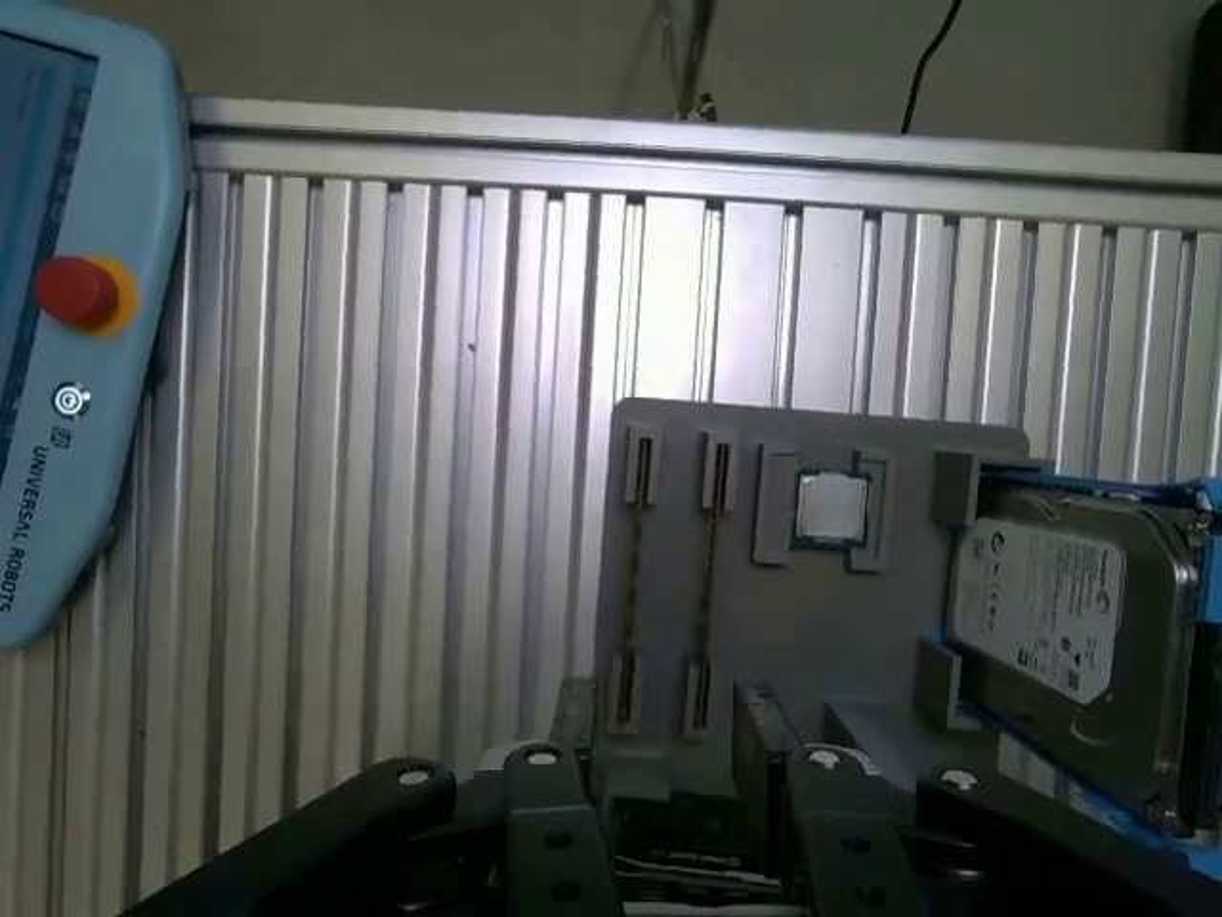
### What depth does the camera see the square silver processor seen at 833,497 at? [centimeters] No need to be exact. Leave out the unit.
36

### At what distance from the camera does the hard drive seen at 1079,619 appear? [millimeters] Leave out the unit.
269

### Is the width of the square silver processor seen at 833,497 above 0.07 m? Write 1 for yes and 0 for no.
0

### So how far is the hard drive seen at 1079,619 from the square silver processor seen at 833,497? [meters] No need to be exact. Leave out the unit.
0.12

